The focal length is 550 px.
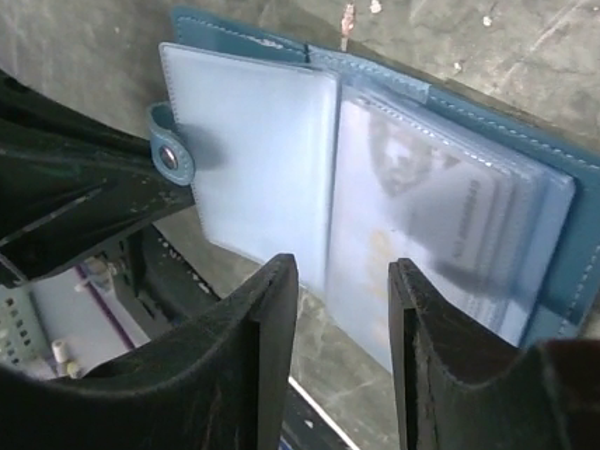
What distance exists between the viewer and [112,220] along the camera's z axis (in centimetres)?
23.3

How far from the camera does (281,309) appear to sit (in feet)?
0.38

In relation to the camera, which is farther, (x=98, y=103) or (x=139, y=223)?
(x=98, y=103)

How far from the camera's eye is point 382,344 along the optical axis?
192 millimetres

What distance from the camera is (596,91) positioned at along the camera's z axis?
0.11 meters

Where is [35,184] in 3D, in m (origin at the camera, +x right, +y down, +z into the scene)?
(-0.097, -0.015, 0.216)

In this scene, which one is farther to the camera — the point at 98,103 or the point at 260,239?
the point at 98,103

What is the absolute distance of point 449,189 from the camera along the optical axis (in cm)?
14.0

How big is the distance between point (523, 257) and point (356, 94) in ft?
0.21

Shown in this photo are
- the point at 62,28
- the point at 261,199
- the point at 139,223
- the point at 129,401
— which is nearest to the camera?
the point at 129,401

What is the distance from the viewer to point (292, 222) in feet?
0.66

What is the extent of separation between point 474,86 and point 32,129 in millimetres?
159

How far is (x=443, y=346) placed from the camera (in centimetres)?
8.2

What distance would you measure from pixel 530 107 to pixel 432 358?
76 mm

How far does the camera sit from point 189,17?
22.2 centimetres

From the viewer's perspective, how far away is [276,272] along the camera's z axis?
0.415ft

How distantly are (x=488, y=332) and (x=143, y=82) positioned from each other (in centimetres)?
23.7

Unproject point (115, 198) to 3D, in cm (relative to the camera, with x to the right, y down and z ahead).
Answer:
(-7.2, -1.1, 22.7)

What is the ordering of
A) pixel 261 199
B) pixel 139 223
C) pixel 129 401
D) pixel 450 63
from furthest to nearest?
1. pixel 139 223
2. pixel 261 199
3. pixel 450 63
4. pixel 129 401

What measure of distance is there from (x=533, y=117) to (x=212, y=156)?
0.376 feet

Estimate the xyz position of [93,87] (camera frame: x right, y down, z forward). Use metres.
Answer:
(-0.121, -0.082, 0.337)

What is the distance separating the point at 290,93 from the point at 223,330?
96 millimetres

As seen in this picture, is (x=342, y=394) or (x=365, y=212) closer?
(x=365, y=212)
